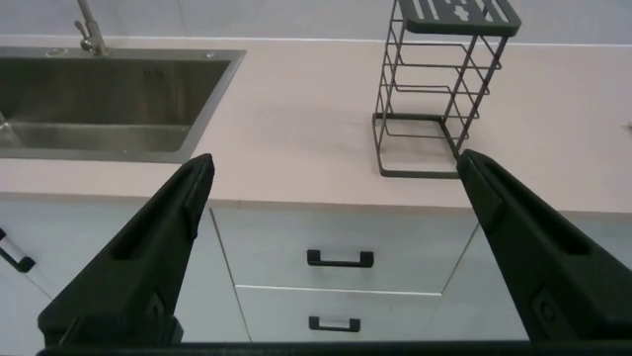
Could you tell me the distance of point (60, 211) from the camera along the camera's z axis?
431mm

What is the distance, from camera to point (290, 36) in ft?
2.731

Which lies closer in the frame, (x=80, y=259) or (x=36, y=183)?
(x=36, y=183)

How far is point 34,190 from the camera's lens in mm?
412

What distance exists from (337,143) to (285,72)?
0.909ft

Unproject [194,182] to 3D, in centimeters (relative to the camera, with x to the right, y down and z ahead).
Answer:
(-4.0, 0.0, 11.0)

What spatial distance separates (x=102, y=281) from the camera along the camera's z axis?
7.2 cm

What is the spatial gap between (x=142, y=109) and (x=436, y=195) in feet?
2.371

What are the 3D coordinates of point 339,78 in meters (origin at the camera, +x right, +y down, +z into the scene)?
(0.053, -0.212, 0.657)

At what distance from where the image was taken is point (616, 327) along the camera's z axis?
6.3 centimetres

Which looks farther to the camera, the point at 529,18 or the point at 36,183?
the point at 529,18

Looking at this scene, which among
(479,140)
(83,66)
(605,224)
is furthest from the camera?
(83,66)

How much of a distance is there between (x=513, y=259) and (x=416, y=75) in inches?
25.21

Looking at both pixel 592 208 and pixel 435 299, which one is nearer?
pixel 592 208

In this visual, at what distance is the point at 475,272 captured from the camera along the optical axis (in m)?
0.477

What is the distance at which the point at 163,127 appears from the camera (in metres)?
0.805

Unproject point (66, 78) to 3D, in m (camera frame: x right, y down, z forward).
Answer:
(-0.585, -0.248, 0.765)

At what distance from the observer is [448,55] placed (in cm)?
74.5

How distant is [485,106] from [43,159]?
0.705 metres

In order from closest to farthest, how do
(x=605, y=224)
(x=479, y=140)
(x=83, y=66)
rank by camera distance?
(x=605, y=224) → (x=479, y=140) → (x=83, y=66)

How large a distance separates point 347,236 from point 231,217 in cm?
15.4

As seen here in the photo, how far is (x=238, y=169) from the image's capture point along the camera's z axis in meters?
0.437

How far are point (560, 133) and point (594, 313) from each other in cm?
56.0
